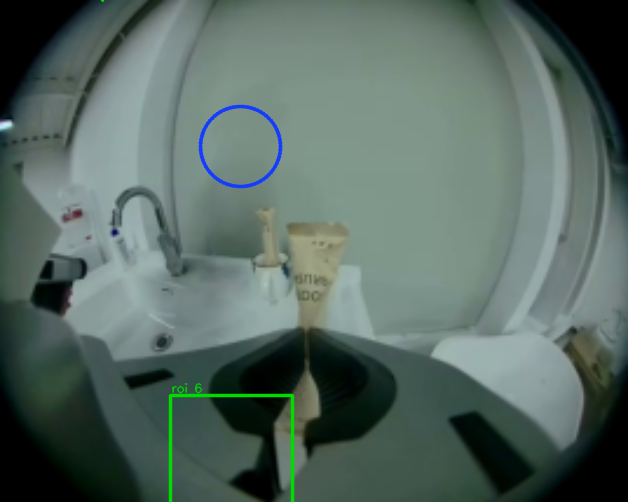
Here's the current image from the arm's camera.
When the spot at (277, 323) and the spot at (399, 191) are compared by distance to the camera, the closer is the spot at (277, 323).
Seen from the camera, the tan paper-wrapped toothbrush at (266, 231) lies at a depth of 31.4 cm.
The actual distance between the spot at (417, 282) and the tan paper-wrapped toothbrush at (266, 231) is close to 55.2 cm.
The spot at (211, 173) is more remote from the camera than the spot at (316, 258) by 32.6 cm.
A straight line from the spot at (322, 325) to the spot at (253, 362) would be 6.2 cm long.
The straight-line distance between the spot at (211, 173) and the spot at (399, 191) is 63.3 cm.
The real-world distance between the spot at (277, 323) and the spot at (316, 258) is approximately 20.8 cm.
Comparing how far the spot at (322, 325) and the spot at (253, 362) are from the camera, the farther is the spot at (322, 325).
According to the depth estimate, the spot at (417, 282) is 49.8 cm from the camera.
